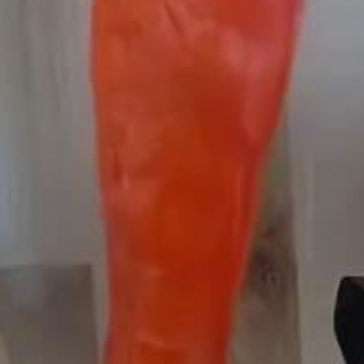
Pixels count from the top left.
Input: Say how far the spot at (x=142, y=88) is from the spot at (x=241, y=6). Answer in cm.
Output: 2 cm
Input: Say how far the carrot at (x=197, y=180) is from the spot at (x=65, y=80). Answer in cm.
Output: 4 cm
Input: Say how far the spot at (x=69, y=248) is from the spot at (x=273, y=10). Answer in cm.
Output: 6 cm
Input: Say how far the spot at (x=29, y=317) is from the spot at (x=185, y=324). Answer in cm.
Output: 4 cm
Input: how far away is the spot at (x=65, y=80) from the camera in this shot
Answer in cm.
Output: 13 cm
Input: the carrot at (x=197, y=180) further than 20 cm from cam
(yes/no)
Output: no
